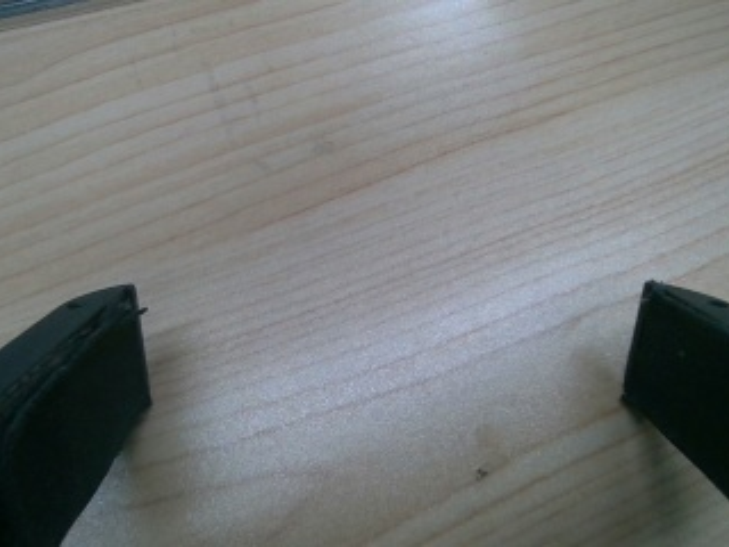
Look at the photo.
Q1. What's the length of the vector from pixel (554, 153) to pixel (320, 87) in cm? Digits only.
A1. 6.3

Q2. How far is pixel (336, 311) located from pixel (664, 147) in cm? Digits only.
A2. 9.3

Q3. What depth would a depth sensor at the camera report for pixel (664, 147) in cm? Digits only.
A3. 12.9

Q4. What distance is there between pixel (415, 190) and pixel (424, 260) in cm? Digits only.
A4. 1.9

